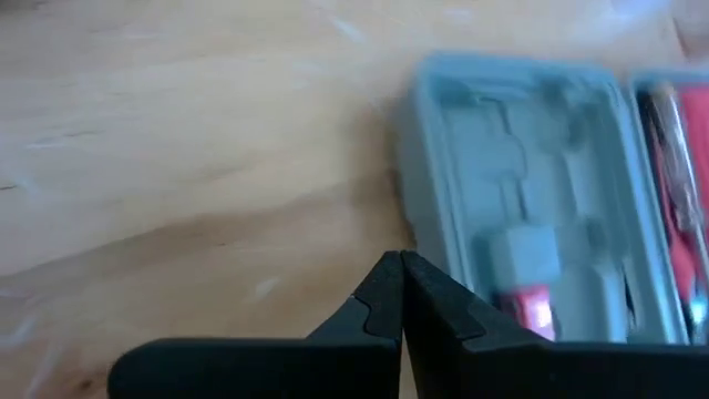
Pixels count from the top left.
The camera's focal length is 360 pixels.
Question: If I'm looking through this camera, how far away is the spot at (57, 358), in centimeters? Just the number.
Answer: 8

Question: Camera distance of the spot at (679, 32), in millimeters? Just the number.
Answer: 268

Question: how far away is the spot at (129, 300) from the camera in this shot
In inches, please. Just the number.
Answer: 4

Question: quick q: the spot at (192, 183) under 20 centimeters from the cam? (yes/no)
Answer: yes

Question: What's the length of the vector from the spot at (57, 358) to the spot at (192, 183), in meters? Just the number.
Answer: 0.05

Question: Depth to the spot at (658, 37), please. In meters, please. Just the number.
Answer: 0.25

